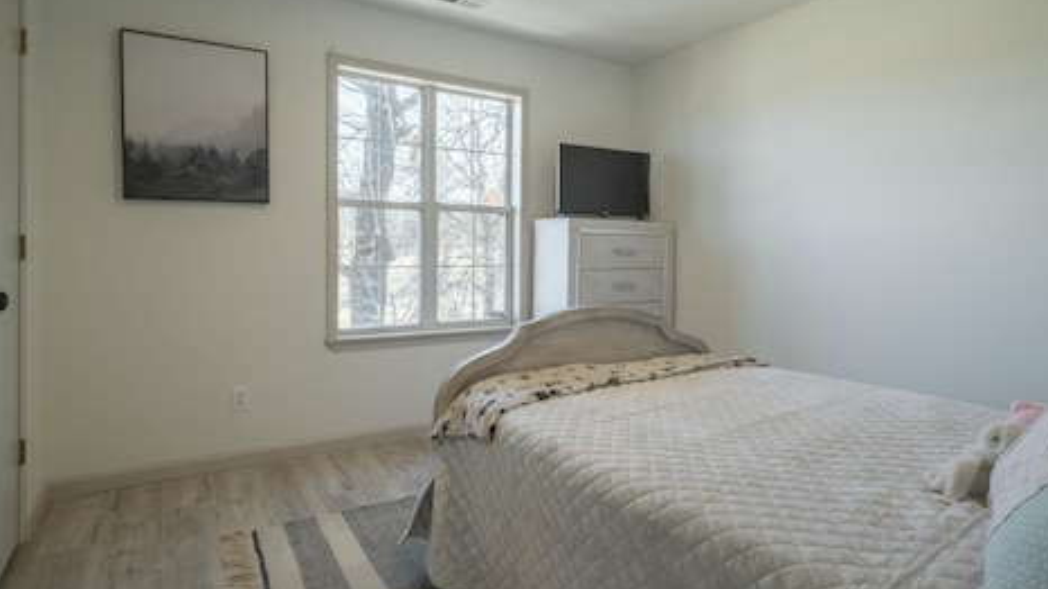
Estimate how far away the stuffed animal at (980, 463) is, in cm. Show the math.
Edge pixels: (937, 494), (1024, 425)
Physical span ≈ 22.4 cm
Span in the image = √((1024 - 937)² + (494 - 425)²) = 111 px
Focal length ≈ 560 px
Depth = focal length · physical span / span in the image = 560 · 22.4 / 111 = 113.0 cm
